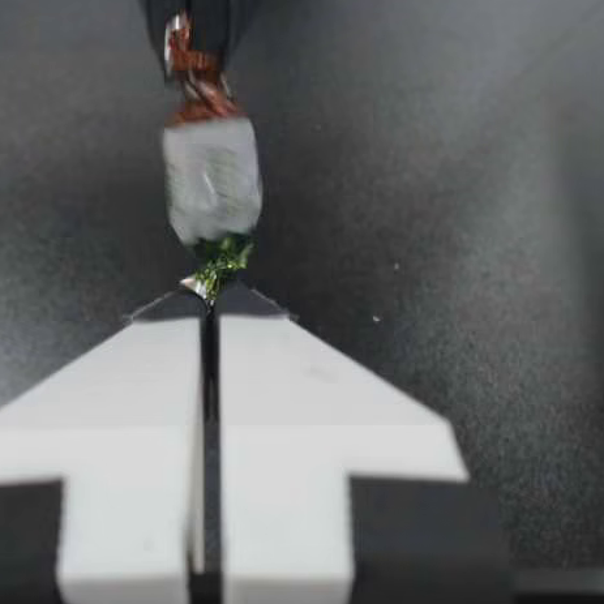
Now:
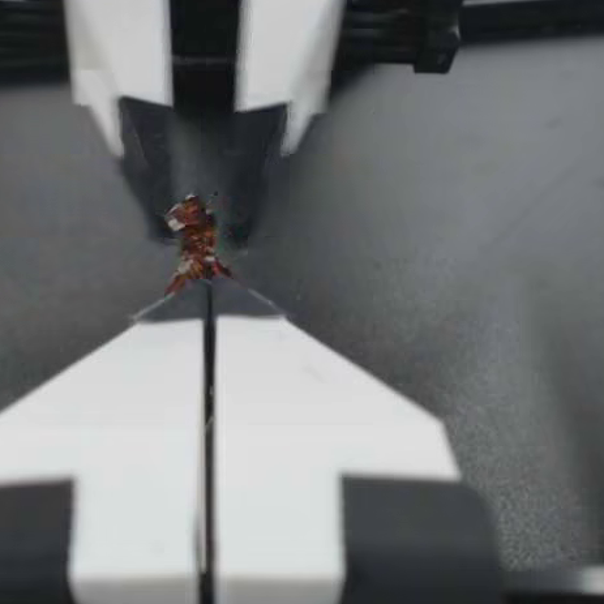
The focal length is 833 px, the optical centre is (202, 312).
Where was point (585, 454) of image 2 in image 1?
[598, 298]
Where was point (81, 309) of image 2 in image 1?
[91, 134]
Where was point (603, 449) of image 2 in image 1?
out of view
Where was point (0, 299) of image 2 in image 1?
[5, 120]
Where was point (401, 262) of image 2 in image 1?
[426, 91]
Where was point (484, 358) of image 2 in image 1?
[506, 196]
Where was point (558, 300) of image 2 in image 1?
[587, 137]
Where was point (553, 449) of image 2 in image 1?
[567, 292]
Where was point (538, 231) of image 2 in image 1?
[573, 59]
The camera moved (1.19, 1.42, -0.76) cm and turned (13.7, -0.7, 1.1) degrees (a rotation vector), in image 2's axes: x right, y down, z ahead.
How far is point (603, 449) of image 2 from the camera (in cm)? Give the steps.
Same point in image 1: out of view, so can't triangulate
Depth by eye ≈ 35.4 cm
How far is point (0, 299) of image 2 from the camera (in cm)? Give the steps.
Same point in image 1: (5, 120)
Lens distortion: small
Without the rotation = (5, 120) rotated by (-13.7, 0.7, -1.1) degrees = (19, 326)
Parallax in y = 326 - 299 = 27 px
Pixels from centre = 326 - 312 = 14 px
Depth = (focal length × move down - pixels from centre × move ahead) / parallax = (833 × 1.42 - 14 × (-0.76)) / 27 = (1182.86 - (-10.64)) / 27 = 1193.5 / 27 = 44.2 cm
